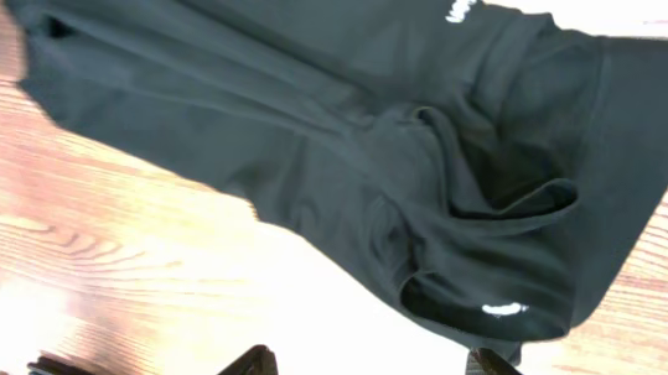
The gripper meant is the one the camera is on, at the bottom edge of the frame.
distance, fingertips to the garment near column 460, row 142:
22 cm
